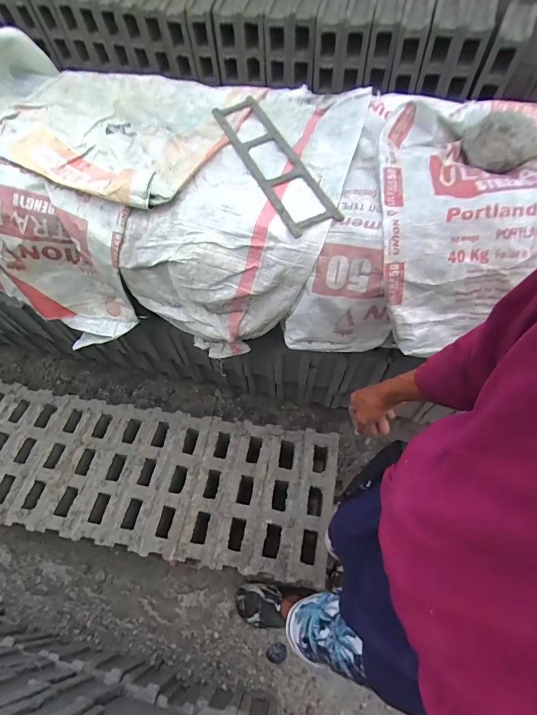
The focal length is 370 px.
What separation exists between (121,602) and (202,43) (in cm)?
199.6

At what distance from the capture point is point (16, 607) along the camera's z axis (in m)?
1.158

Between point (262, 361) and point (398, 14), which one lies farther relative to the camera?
point (398, 14)

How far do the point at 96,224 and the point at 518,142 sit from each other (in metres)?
0.739

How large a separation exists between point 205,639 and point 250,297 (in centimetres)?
104.0

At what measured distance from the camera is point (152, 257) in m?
0.667

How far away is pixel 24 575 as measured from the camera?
1207 millimetres

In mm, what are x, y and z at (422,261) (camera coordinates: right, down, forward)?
(246, -154, 605)

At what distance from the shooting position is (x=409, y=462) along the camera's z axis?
0.412 m

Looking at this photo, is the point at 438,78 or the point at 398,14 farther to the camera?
the point at 438,78

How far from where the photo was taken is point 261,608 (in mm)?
1093

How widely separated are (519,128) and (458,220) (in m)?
0.229

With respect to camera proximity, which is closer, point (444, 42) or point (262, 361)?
point (262, 361)

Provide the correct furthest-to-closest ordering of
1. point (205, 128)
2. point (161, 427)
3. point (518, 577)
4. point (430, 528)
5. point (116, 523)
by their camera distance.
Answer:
point (161, 427) > point (116, 523) > point (205, 128) > point (430, 528) > point (518, 577)

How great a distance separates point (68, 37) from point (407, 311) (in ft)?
6.374

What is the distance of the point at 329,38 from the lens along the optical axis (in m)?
1.267

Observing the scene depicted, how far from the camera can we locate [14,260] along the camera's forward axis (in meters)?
0.770

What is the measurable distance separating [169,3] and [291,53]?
1.575ft

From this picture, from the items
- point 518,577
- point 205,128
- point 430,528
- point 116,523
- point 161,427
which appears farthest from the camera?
point 161,427

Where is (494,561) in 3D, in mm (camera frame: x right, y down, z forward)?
(151, 136, 250)

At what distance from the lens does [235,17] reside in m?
1.333

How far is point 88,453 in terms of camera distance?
113.8cm

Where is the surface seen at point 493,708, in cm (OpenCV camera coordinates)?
(16.4, 25.6, 27.2)
